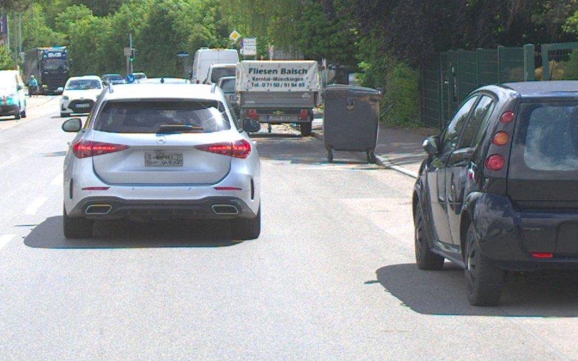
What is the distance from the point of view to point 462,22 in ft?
139

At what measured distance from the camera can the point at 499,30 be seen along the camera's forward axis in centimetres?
4148

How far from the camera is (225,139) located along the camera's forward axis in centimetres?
1769

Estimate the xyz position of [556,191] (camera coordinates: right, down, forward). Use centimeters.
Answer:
(170, 7, 1322)

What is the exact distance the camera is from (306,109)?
48.9m

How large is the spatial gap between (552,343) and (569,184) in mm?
1623

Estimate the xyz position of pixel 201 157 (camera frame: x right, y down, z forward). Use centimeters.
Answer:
(-76, -20, 1782)

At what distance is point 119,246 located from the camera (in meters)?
18.2

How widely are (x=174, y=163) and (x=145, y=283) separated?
2971 mm

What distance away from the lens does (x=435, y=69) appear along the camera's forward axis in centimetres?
4544

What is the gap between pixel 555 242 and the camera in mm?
13263

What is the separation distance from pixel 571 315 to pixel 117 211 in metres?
5.50

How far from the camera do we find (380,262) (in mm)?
16725

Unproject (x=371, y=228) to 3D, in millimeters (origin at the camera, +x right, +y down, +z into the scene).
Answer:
(808, 469, 20265)

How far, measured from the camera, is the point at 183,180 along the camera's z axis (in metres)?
17.6

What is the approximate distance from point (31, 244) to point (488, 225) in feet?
19.0
